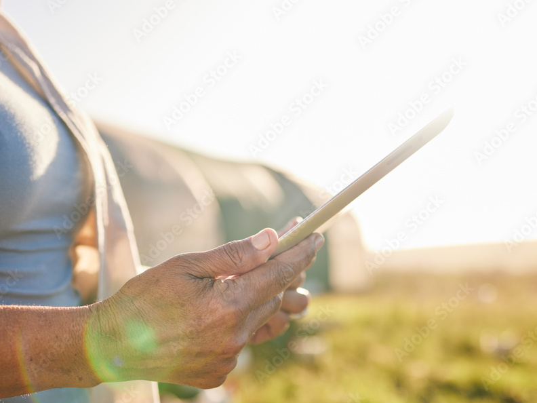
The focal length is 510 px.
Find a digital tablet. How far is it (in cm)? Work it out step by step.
Pixel: (361, 183)
Opposite edges: (270, 258), (452, 112)
Apparent span = √((452 - 270)² + (258 - 112)²) = 233 px
Physical span ≈ 16.0 cm
Depth = focal length · physical span / apparent span = 510 · 16.0 / 233 = 35.0 cm
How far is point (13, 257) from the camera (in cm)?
38.2
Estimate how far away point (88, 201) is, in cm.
45.7
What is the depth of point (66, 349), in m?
0.294
